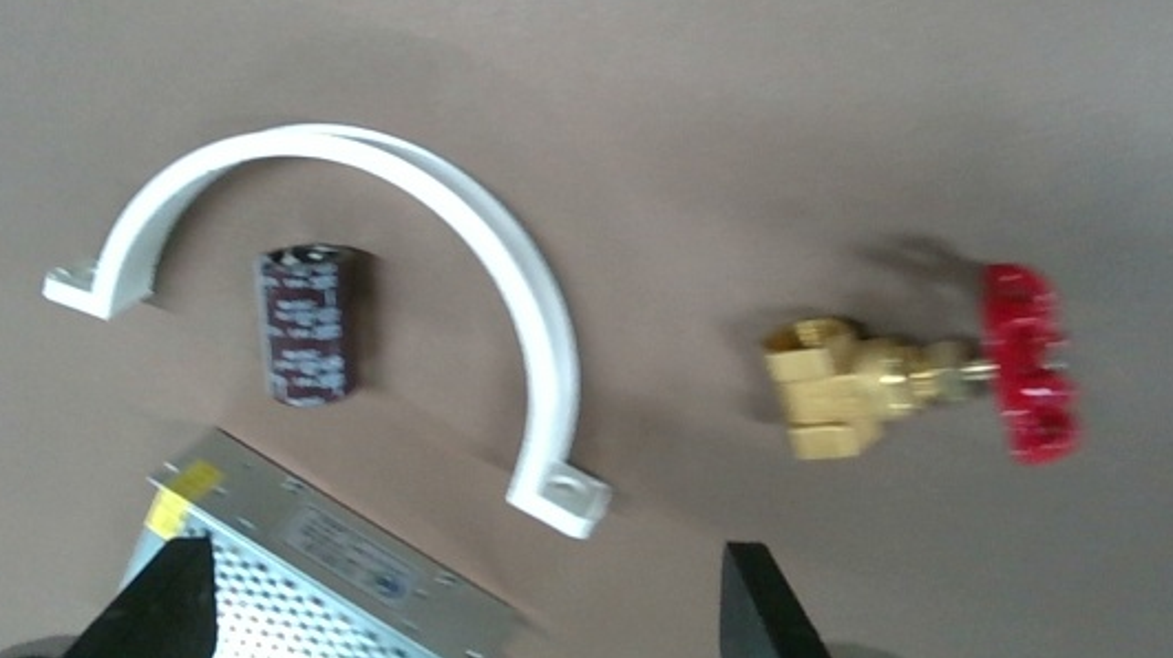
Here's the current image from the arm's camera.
The breadth of the dark capacitor is about 1.3 in.
The dark capacitor has a depth from the camera of 10.4 in.
The estimated depth of the white clamp from the camera is 10.0 in.
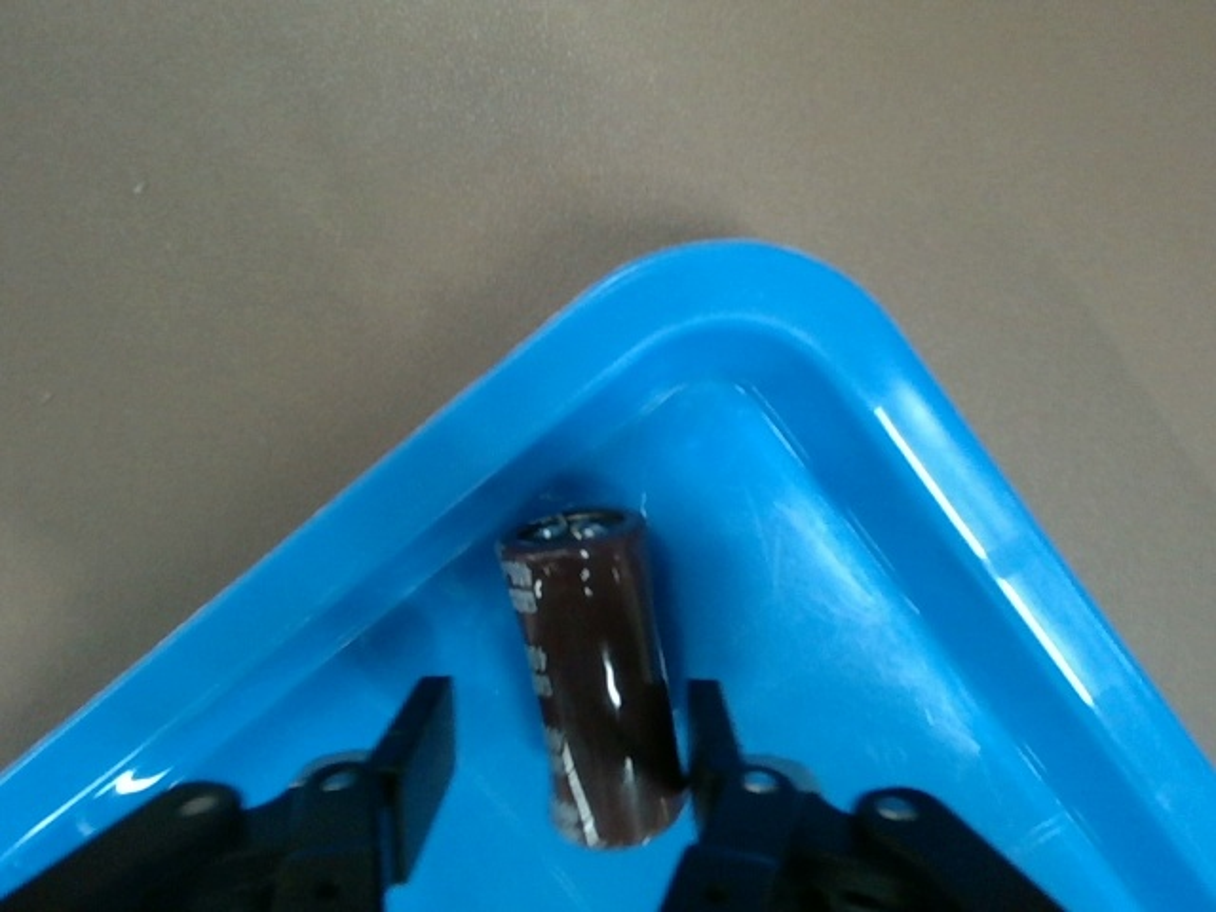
The breadth of the brown capacitor is about 0.9 in.
The brown capacitor has a depth from the camera of 5.2 in.
